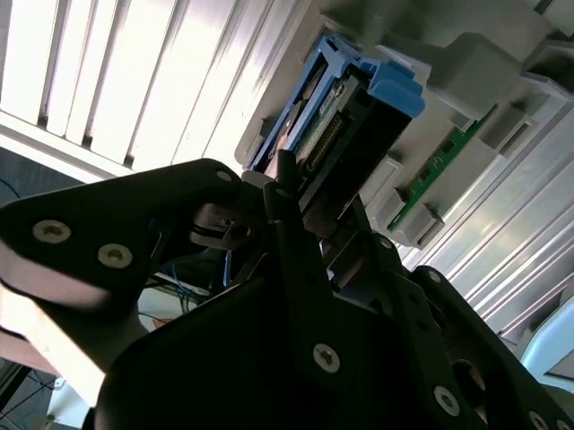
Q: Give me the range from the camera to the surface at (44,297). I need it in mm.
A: 66 mm.
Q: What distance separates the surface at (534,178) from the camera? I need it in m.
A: 0.333 m.
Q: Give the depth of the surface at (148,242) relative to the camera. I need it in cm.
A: 7.7 cm.
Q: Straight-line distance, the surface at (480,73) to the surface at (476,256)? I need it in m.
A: 0.282 m.
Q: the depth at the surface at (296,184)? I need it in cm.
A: 12.9 cm.
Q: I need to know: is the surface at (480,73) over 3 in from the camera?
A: Yes.
